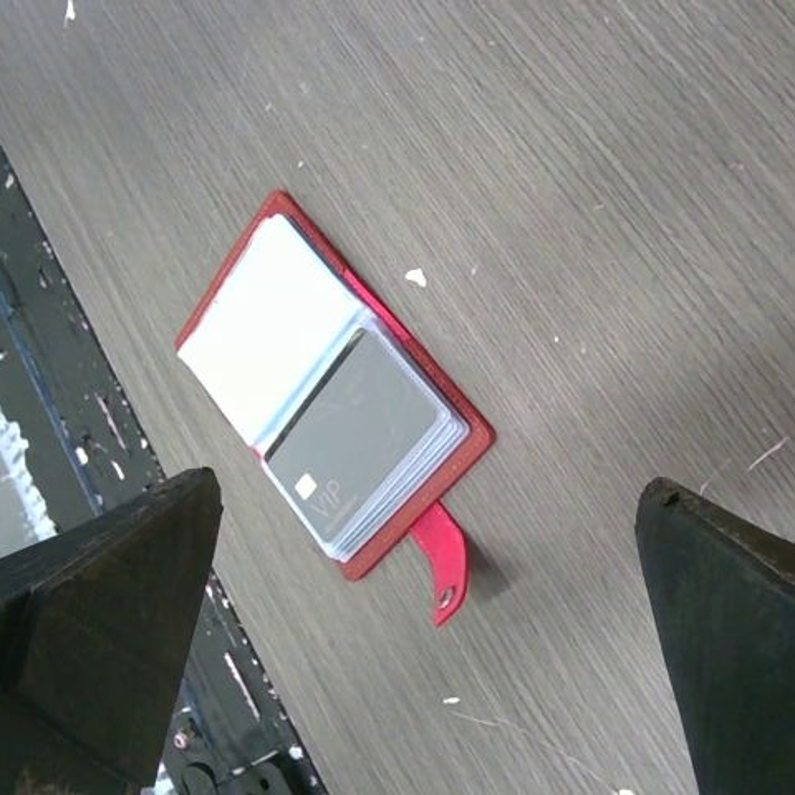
> The dark VIP card at 366,418 sits on which side of the fingers, left or right?
[1] right [2] left
[2] left
> Distance from the jaw tips to the dark VIP card at 366,418 along the approach axis?
[1] 0.111 m [2] 0.023 m [3] 0.039 m [4] 0.066 m
[1] 0.111 m
